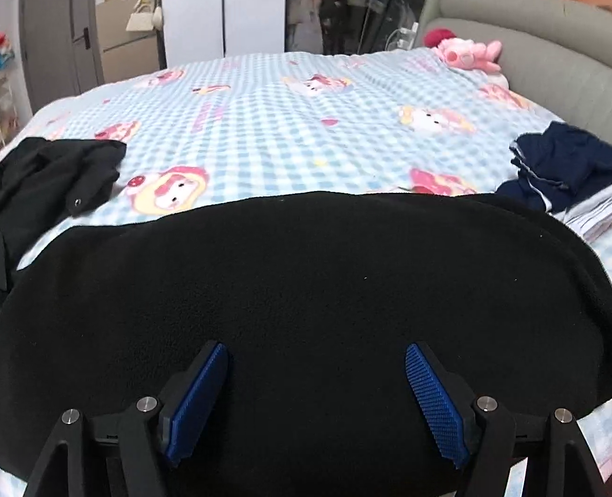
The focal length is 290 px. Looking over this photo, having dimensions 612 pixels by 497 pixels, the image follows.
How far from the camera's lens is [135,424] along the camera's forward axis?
56 millimetres

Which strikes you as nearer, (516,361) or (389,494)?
(389,494)

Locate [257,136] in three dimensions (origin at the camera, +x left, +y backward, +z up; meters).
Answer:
(0.078, -0.434, 0.179)

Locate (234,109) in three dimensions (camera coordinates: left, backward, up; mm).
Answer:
(152, -547, 294)

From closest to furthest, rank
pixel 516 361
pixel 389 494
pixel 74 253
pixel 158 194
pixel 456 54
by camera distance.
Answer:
pixel 389 494, pixel 516 361, pixel 74 253, pixel 158 194, pixel 456 54

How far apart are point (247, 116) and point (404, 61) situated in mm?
635

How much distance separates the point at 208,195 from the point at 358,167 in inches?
7.51

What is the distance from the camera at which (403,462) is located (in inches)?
3.00

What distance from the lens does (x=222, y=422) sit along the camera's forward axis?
0.09m

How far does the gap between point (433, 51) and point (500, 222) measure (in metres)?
0.96

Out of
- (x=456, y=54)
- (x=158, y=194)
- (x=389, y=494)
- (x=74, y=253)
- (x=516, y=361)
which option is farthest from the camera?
(x=456, y=54)

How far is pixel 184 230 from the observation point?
0.504ft

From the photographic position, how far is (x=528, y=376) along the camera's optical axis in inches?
3.72

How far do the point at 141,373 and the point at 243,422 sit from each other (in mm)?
51

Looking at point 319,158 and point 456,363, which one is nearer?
point 456,363

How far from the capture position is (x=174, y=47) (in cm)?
139.1

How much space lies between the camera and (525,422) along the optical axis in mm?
53

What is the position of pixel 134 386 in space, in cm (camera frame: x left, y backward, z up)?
(7.4, -9.7, -5.7)

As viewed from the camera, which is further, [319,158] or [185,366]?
[319,158]

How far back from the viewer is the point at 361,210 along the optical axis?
0.535ft

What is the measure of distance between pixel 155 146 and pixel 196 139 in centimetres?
7.7

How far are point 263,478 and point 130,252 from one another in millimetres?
135

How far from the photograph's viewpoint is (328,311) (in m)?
0.12
